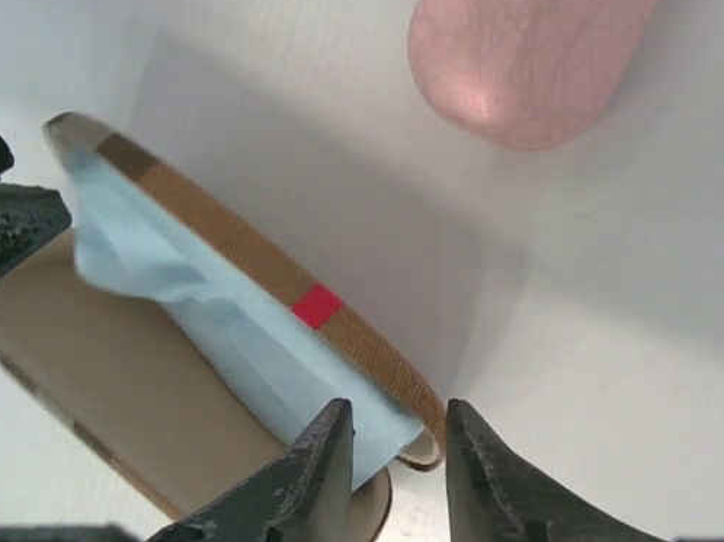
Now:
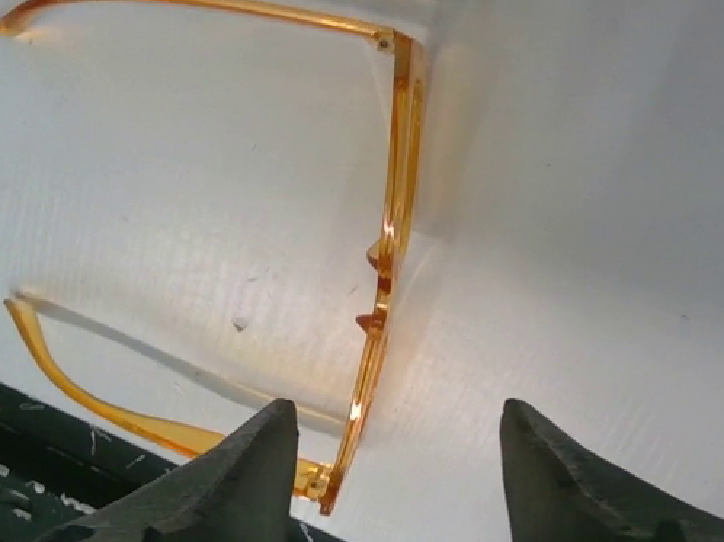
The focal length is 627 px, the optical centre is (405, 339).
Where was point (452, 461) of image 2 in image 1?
out of view
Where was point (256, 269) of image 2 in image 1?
out of view
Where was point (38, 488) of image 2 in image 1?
out of view
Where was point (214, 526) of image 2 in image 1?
on the gripper
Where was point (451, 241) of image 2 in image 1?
out of view
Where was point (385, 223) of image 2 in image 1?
out of view
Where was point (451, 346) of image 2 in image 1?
out of view
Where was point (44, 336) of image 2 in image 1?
out of view
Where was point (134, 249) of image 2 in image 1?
out of view
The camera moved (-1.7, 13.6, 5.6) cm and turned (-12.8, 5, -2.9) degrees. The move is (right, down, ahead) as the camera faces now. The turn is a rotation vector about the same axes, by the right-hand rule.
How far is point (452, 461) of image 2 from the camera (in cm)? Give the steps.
Match in image 1: out of view, so can't triangulate
Estimated depth ~ 23.3 cm
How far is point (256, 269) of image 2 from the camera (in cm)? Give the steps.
Match in image 1: out of view, so can't triangulate
Estimated depth ~ 22.1 cm
